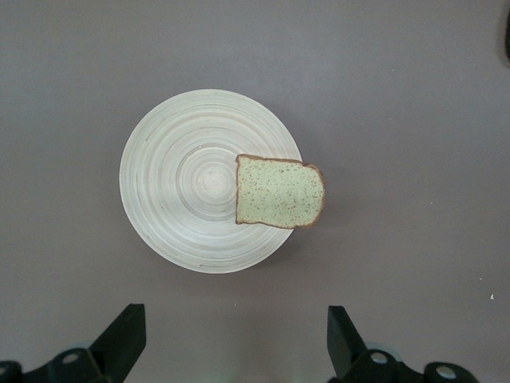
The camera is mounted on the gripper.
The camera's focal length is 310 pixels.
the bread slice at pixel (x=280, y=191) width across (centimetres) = 14.0
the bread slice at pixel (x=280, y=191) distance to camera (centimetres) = 48.3
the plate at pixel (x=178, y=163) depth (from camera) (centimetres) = 51.5
